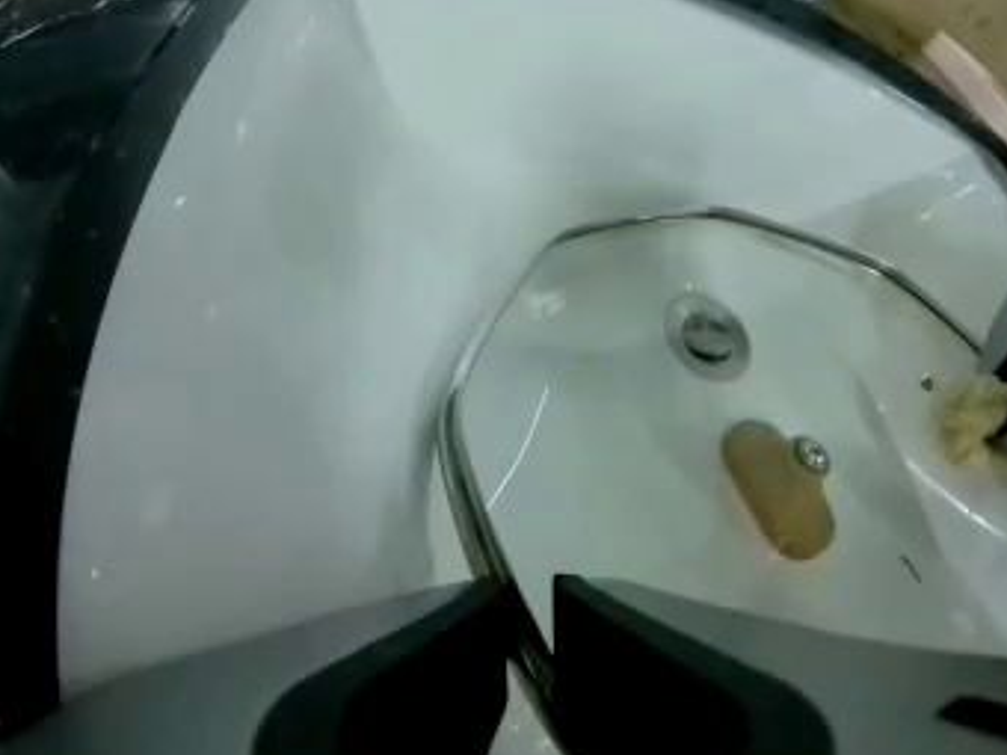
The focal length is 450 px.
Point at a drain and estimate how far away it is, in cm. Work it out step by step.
Position in the image: (706, 336)
Edge pixels: (671, 302), (740, 371)
Size in the image = √((740 − 671)² + (371 − 302)²) = 98 px
Physical size ≈ 5.9 cm
Depth = focal length × physical size ÷ size in the image = 450 × 5.9 ÷ 98 = 27.1 cm
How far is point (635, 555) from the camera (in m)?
0.162
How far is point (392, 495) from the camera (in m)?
0.124
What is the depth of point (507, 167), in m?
0.220
